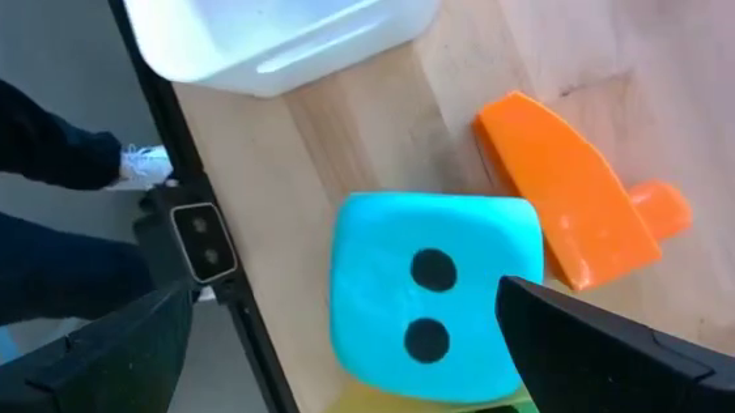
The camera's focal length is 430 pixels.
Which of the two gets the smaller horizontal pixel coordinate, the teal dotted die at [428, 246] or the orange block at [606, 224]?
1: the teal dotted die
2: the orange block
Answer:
1
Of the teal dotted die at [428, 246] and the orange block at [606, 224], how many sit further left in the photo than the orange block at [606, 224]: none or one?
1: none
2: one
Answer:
2
